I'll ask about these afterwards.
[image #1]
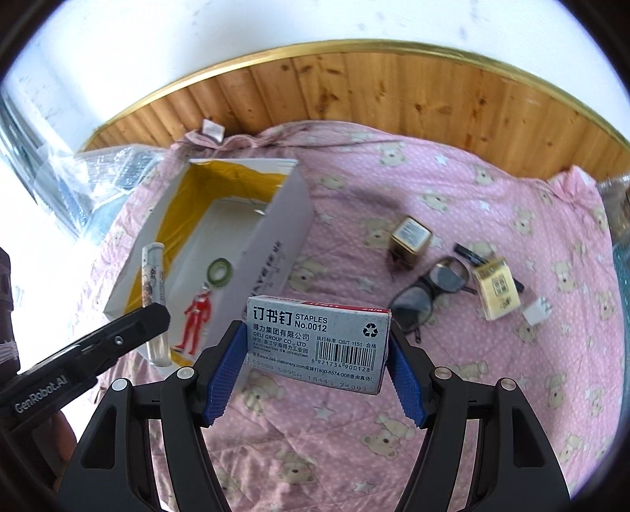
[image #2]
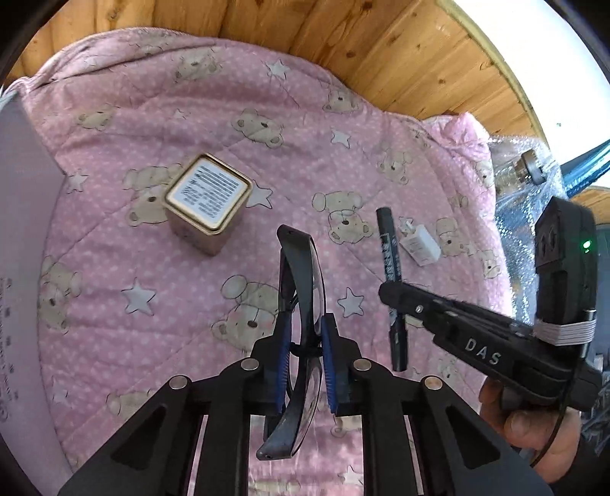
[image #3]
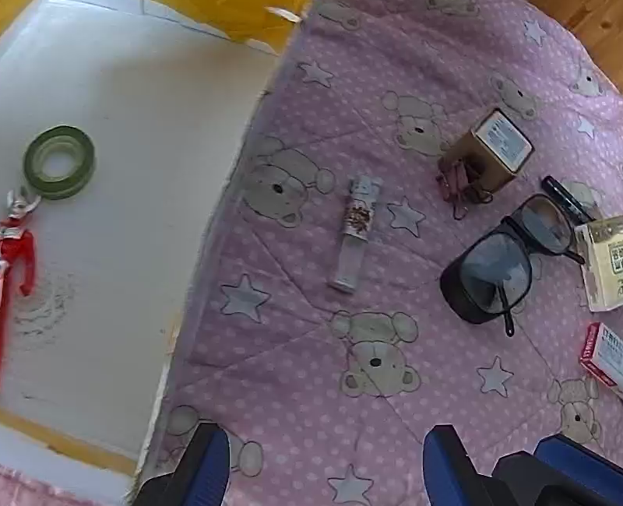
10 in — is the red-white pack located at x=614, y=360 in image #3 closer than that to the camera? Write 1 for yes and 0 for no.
0
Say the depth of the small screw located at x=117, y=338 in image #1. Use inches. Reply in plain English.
Along the camera's viewing axis, the small screw located at x=117, y=338 in image #1 is 3.6 in out.
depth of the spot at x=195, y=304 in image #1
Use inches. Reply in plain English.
The estimated depth of the spot at x=195, y=304 in image #1 from the camera is 14.2 in.
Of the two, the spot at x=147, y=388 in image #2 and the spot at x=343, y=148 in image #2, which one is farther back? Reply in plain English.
Of the spot at x=147, y=388 in image #2 and the spot at x=343, y=148 in image #2, the more remote from the camera is the spot at x=343, y=148 in image #2.
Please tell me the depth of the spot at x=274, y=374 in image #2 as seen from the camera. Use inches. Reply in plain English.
The camera's distance to the spot at x=274, y=374 in image #2 comes out to 2.9 in.
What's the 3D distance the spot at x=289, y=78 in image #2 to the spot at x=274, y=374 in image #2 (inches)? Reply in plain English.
As the crow flies, the spot at x=289, y=78 in image #2 to the spot at x=274, y=374 in image #2 is 10.6 in.
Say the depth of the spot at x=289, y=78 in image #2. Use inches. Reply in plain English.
From where the picture was taken, the spot at x=289, y=78 in image #2 is about 7.9 in away.
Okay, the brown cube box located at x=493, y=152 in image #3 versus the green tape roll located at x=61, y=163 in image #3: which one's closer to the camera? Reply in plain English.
Looking at the brown cube box located at x=493, y=152 in image #3 and the green tape roll located at x=61, y=163 in image #3, what sits nearer the lens is the green tape roll.
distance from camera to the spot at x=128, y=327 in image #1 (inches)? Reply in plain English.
Looking through the camera, the spot at x=128, y=327 in image #1 is about 3.9 in away.
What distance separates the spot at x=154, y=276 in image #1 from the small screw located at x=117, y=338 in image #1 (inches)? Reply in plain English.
From the spot at x=154, y=276 in image #1 to the small screw located at x=117, y=338 in image #1 it is 2.0 in.
